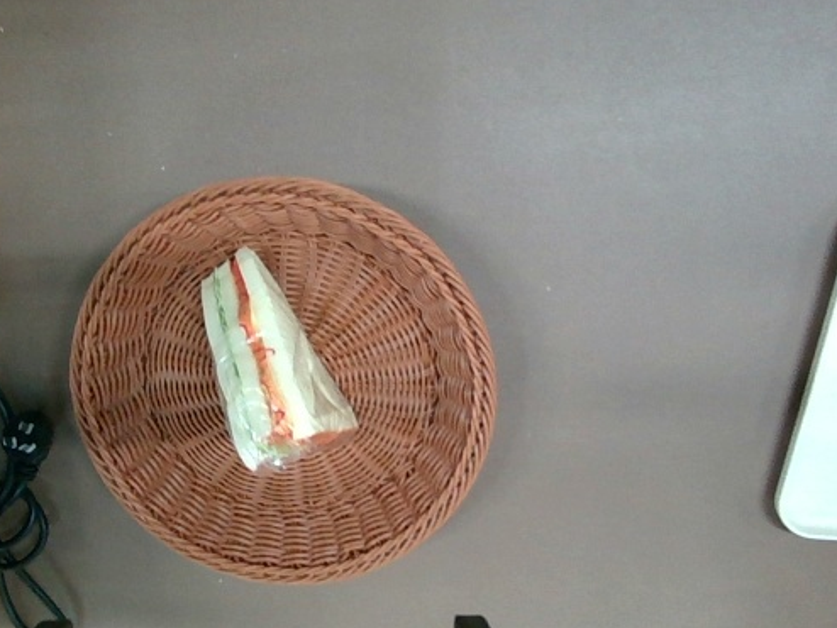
Measured across, the sandwich comes to 6.4 cm.
Measured across, the basket comes to 28.9 cm.
Lengthwise, the sandwich comes in at around 13.9 cm.
Looking through the camera, the basket is about 47.2 cm away.
